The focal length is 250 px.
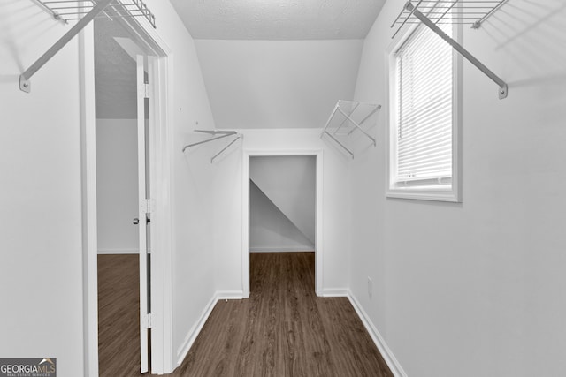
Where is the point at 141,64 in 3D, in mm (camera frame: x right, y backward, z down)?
(-908, -1583, -792)

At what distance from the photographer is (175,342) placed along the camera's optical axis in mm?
1668

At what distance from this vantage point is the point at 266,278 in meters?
3.33

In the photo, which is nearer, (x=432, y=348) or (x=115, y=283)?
(x=432, y=348)

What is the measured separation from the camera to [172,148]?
1670 millimetres

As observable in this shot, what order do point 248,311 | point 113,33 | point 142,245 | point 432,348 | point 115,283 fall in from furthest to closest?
1. point 115,283
2. point 248,311
3. point 113,33
4. point 142,245
5. point 432,348

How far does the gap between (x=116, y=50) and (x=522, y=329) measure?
122 inches

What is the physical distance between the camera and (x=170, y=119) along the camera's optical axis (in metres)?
1.64

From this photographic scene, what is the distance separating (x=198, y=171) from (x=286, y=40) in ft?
4.53

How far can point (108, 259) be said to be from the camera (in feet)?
13.4

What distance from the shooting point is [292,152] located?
9.24ft

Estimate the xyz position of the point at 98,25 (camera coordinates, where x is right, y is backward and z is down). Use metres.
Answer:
(-1.32, -1.77, -1.17)

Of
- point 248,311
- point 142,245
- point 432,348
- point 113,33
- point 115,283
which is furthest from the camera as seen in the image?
point 115,283

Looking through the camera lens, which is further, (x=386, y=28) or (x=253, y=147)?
(x=253, y=147)

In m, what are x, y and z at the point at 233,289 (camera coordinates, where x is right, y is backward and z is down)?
(-0.55, -2.77, 1.13)

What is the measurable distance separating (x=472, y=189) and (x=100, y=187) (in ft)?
17.1

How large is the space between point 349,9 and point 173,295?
232cm

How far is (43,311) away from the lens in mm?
764

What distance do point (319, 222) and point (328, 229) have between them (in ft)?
0.45

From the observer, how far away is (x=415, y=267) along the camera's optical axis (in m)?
1.35

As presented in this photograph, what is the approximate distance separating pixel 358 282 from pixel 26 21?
2.65 m

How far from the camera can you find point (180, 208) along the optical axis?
1782 millimetres

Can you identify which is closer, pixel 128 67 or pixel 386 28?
pixel 386 28
